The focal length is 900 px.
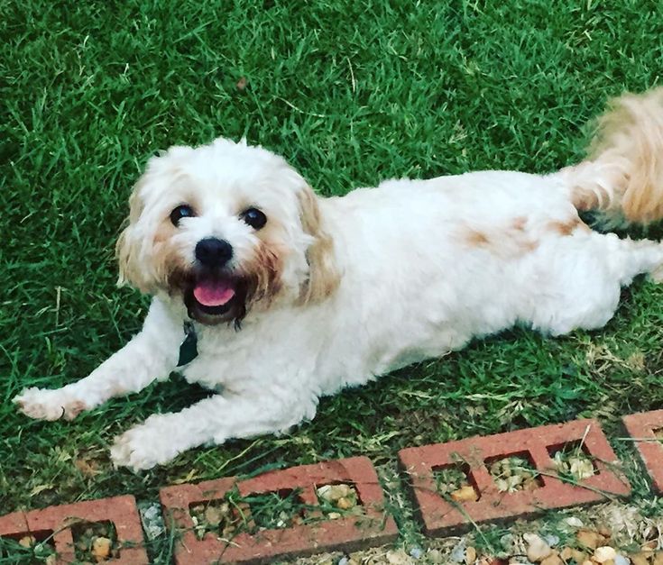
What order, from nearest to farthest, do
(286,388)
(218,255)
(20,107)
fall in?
(218,255)
(286,388)
(20,107)

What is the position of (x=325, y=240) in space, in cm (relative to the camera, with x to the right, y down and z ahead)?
(-2, -12, 253)

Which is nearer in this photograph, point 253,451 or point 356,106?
point 253,451

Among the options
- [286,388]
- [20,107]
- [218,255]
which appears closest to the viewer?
[218,255]

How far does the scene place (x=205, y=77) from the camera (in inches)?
154

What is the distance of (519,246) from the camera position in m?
2.93

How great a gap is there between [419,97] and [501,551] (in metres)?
2.04

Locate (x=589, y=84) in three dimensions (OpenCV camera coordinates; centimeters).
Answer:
(117, -90, 409)

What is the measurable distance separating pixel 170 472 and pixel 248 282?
2.30 feet

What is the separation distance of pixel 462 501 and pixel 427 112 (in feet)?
5.96

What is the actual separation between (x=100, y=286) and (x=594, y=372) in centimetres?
176

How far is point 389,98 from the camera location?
12.8 ft

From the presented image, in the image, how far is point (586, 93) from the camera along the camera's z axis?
4035 millimetres

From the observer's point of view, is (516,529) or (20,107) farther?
(20,107)

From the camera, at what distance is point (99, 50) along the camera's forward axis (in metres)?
3.91

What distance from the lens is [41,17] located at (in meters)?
4.00

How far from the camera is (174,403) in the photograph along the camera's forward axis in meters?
2.92

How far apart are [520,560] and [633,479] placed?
491 millimetres

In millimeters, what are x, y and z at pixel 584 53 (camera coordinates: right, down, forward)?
(1179, -1070, 4199)

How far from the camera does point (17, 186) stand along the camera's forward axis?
133 inches

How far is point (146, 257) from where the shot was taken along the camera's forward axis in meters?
2.44

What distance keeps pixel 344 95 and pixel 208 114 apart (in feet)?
1.97
